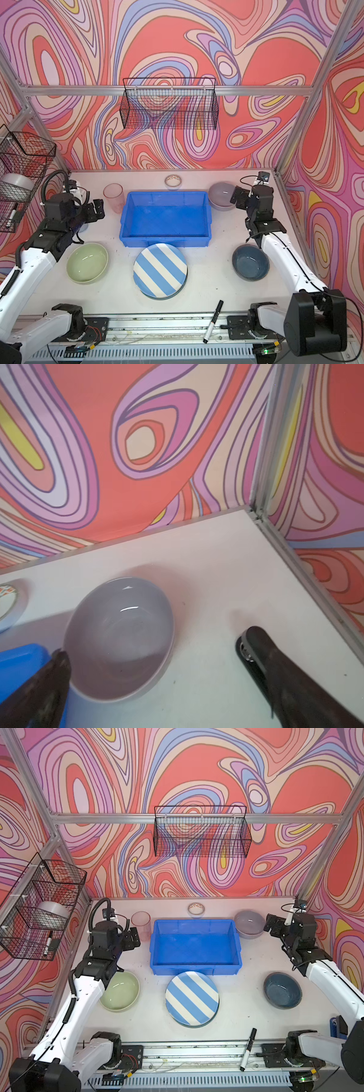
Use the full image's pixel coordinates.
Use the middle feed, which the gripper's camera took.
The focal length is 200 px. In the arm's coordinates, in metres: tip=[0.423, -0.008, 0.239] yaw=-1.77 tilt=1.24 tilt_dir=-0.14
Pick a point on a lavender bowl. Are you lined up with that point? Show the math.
Lavender bowl: pixel (119, 641)
Going straight down, the gripper lands at: (194, 718)
Offset right in the picture ≈ -0.113 m
Offset up in the picture ≈ 0.094 m
Picture right, in the arm's axes = (cos(yaw), sin(yaw)) = (cos(-1.77), sin(-1.77)) = (-0.198, -0.980)
Picture up, in the arm's axes = (-sin(yaw), cos(yaw)) = (0.980, -0.198)
Move = offset right * picture right + offset up * picture up = -0.113 * (-0.198, -0.980) + 0.094 * (0.980, -0.198) = (0.114, 0.092) m
Goal = tip + move = (0.423, -0.008) + (0.114, 0.092) = (0.537, 0.084) m
Distance to move = sqrt(0.114^2 + 0.092^2) = 0.146 m
Lined up (within 0.02 m)? 0.146 >= 0.02, so no
